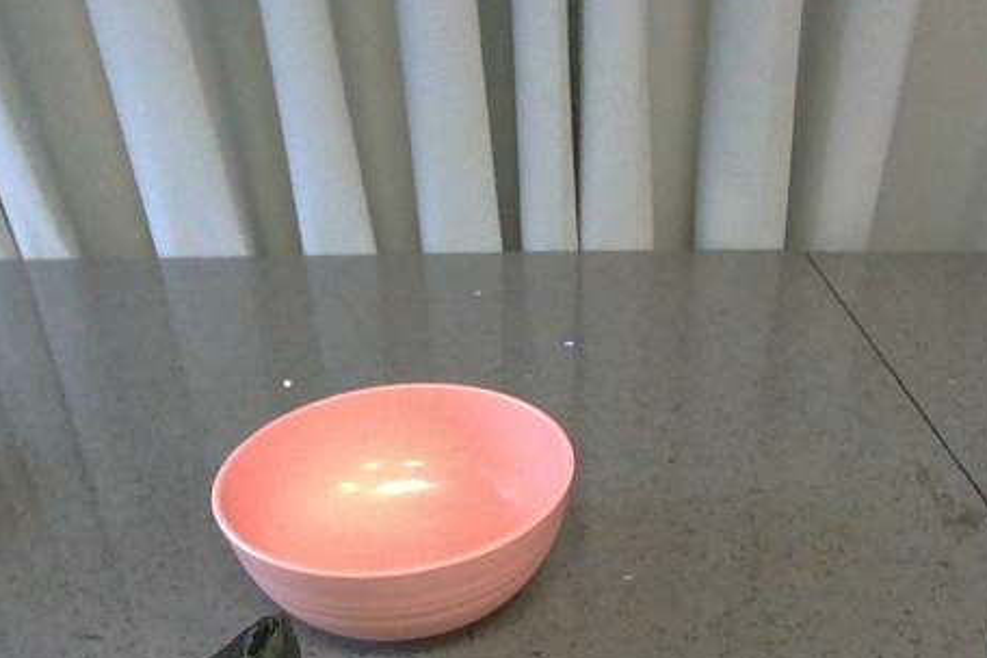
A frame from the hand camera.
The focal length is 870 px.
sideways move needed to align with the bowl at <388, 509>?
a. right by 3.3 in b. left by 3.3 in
b
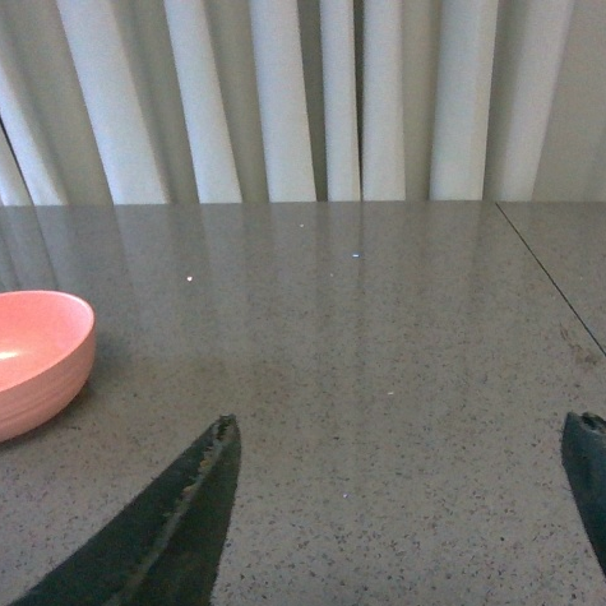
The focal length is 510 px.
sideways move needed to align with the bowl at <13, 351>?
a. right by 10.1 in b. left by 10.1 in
b
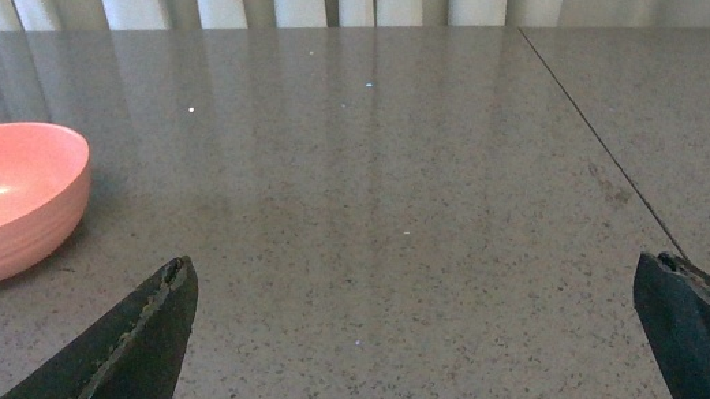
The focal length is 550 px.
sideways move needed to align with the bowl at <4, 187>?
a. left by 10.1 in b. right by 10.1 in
a
